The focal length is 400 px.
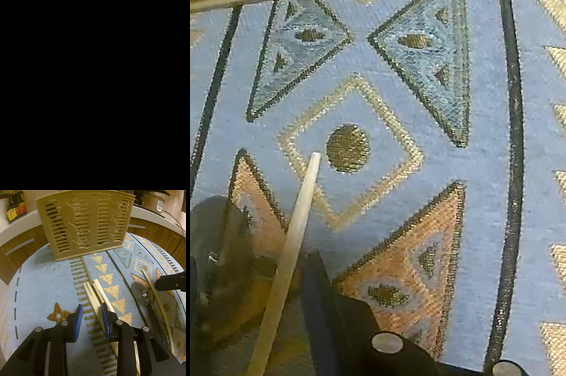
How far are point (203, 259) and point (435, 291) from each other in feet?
0.299

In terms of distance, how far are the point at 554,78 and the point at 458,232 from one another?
75 mm

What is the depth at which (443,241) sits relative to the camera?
143mm

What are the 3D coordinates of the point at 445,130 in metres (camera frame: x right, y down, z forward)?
(0.027, -0.021, 0.153)

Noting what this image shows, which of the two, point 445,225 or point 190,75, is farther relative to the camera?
point 190,75

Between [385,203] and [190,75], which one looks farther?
[190,75]

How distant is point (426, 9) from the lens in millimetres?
168

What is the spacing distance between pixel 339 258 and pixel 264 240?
0.101 feet

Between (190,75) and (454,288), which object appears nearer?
(454,288)

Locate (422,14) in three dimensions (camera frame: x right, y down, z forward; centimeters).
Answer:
(2.3, -7.5, 16.8)

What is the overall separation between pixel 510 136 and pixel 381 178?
0.174 feet

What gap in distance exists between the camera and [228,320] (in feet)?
0.469

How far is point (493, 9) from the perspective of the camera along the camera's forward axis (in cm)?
16.4

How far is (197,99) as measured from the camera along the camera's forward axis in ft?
0.562

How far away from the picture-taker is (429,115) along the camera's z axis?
0.156m

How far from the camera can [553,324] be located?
0.131m

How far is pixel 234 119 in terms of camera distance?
0.166m

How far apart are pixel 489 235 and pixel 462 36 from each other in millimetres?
82

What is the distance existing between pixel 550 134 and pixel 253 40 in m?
0.138

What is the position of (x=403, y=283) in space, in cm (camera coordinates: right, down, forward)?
(1.0, 3.3, 14.1)

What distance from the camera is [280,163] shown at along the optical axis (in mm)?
158
